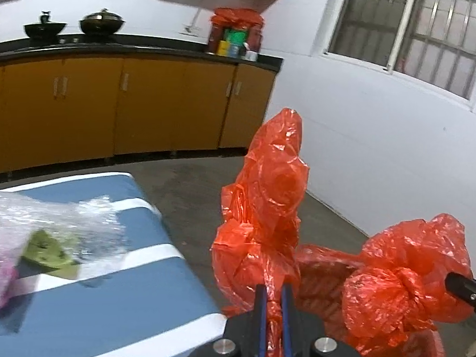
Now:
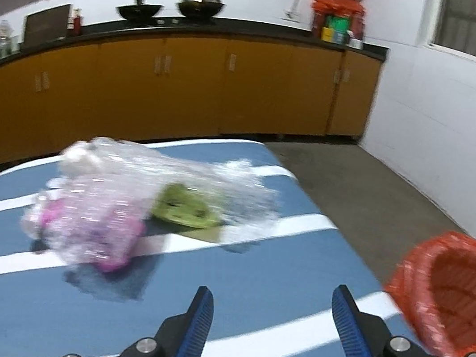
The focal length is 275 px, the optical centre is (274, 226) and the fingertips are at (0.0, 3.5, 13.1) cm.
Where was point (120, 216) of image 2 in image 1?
out of view
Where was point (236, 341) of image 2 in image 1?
out of view
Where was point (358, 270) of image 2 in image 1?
[193, 296]
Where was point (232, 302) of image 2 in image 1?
[82, 332]
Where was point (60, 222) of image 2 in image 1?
out of view
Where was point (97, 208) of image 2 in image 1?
out of view
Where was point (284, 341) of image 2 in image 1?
out of view
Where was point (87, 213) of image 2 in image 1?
out of view
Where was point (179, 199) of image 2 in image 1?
[46, 241]
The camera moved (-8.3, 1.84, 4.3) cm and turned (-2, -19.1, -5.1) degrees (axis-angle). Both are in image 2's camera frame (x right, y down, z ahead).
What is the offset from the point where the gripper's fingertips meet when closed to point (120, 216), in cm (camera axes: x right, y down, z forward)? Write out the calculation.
Match in image 1: out of view, so can't triangulate
Depth ≈ 19.6 cm
Right of the camera ≈ -12.4 cm
Down from the camera ≈ -0.8 cm
Offset = (right, down, depth) − fingertips = (-12.4, -0.8, 19.6) − (0.0, 3.5, 13.1) = (-12.4, -4.3, 6.5) cm
Is that point where the fingertips would close? no
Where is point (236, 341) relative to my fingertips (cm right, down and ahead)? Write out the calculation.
Match in image 1: out of view, so can't triangulate
Depth ≈ 19.1 cm
Right of the camera ≈ -2.8 cm
Down from the camera ≈ 8.6 cm
Offset = (right, down, depth) − fingertips = (-2.8, 8.6, 19.1) − (0.0, 3.5, 13.1) = (-2.8, 5.1, 6.0) cm
Is that point where the fingertips would close? no
